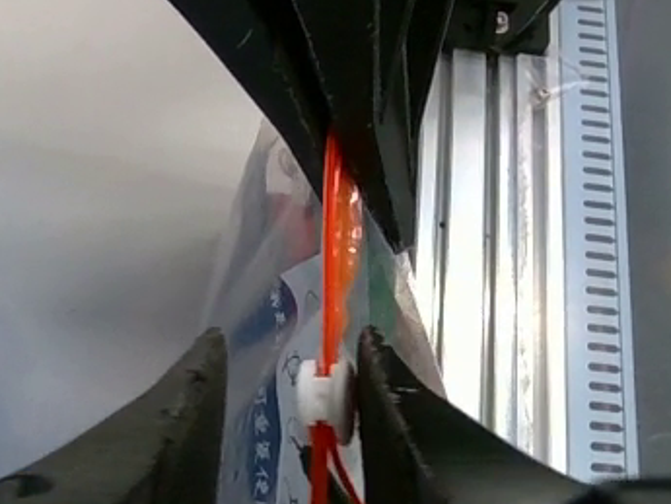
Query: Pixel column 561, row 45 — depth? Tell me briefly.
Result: About 0.509 metres.
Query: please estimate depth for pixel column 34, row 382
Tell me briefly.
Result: Pixel column 34, row 382 sits about 0.394 metres away.
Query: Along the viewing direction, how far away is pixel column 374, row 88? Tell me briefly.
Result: Close to 0.144 metres.
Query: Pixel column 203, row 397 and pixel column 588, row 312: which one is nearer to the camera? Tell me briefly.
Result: Looks like pixel column 203, row 397.
